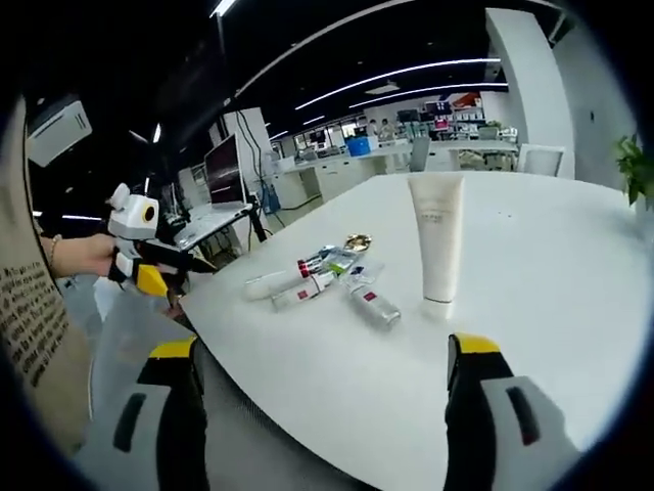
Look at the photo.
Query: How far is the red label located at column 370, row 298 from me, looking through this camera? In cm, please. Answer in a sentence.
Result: Along the camera's viewing axis, the red label located at column 370, row 298 is 29.0 cm out.
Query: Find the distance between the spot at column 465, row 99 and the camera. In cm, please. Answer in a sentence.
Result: Seen from the camera, the spot at column 465, row 99 lies at a depth of 356.9 cm.
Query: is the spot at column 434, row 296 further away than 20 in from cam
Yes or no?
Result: No
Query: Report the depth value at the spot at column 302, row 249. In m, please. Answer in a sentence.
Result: In this image, the depth of the spot at column 302, row 249 is roughly 0.568 m.
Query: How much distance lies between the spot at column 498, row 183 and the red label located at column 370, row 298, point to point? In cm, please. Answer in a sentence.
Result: The estimated distance from the red label located at column 370, row 298 to the spot at column 498, row 183 is 76.2 cm.
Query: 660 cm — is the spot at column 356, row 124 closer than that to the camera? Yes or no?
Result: Yes
